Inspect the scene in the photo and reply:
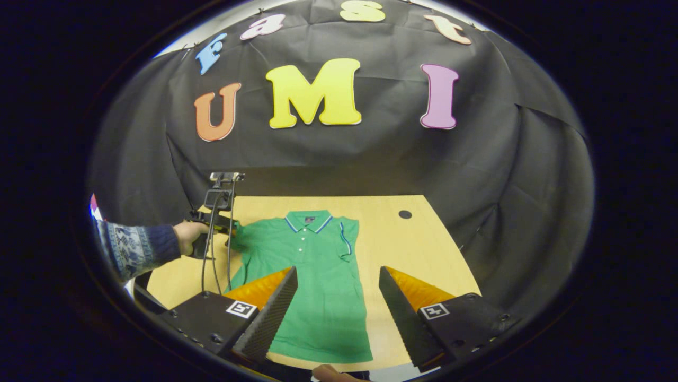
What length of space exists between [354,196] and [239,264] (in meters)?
0.567

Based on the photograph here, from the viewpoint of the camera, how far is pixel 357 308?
31.1 cm

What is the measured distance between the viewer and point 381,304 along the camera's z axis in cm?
31.8

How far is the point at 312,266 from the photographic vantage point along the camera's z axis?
0.435m

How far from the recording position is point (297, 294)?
1.133ft

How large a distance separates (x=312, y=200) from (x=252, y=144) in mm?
384

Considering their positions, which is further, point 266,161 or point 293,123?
point 266,161

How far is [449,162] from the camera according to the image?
58.3 cm

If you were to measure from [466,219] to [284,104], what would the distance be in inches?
39.43

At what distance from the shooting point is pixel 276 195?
2.527 feet

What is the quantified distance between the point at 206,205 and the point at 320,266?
1.133ft

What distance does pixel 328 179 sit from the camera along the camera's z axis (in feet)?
2.291

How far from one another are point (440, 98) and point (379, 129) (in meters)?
0.284

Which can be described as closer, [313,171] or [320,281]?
[320,281]

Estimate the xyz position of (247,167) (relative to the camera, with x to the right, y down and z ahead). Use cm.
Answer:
(-40.9, -14.3, 66.0)

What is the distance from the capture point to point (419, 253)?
1.488ft

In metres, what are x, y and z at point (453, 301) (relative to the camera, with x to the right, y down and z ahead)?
(0.067, 0.070, 0.063)

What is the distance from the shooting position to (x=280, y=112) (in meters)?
0.536

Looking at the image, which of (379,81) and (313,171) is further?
(313,171)

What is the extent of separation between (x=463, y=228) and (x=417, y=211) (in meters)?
0.350

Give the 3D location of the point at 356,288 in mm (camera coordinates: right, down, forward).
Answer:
(42, 266, 366)
